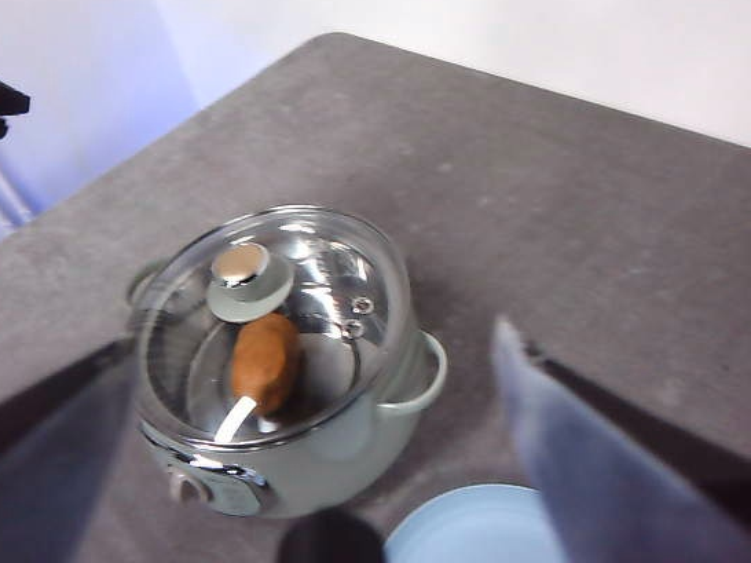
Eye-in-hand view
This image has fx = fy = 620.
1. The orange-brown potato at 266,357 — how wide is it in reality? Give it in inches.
Around 2.2 inches
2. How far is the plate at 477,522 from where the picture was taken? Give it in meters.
Around 0.474 meters
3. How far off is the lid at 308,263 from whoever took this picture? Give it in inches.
Around 22.8 inches
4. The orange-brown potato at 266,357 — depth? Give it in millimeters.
Around 508 millimeters
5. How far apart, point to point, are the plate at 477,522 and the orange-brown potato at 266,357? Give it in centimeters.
Around 20.5 centimeters
